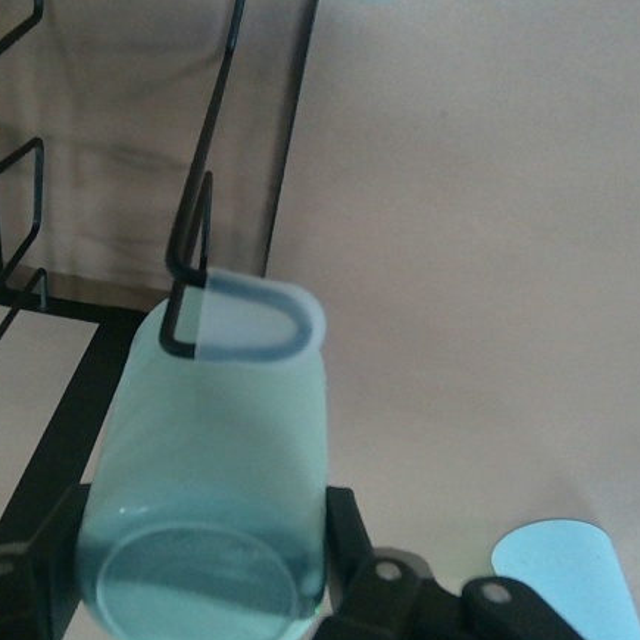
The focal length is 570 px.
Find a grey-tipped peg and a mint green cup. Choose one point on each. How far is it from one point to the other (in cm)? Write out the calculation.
Grey-tipped peg: pixel (249, 321), depth ≈ 11.0 cm
Mint green cup: pixel (205, 465), depth ≈ 12.5 cm
Gap in the image plane ≈ 3.3 cm
Depth gap = 12.5 - 11.0 = 1.5 cm
Total distance = sqrt(gap in the image plane^2 + depth gap^2) = sqrt(3.3^2 + 1.5^2) = 3.6 cm
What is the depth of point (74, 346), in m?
0.305
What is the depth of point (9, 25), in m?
0.217
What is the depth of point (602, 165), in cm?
23.4
